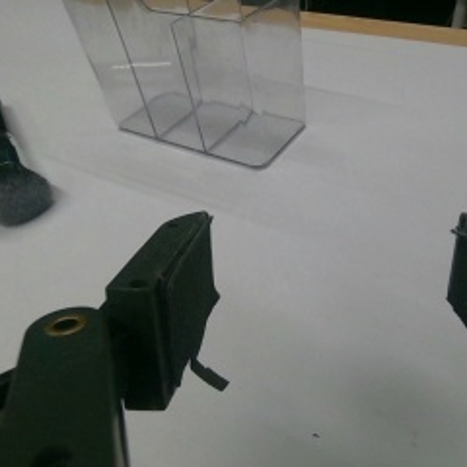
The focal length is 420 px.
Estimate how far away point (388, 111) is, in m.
0.293
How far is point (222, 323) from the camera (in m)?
0.183
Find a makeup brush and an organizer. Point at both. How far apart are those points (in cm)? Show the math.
Makeup brush: at (14, 189), depth ~ 23.0 cm
Organizer: at (195, 59), depth ~ 21.6 cm
Offset in the image plane ~ 12.2 cm
Depth offset = 23.0 - 21.6 = 1.4 cm
Distance = sqrt(offset in the image plane**2 + depth offset**2) = sqrt(12.2**2 + 1.4**2) = 12.3 cm
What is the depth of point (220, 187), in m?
0.247
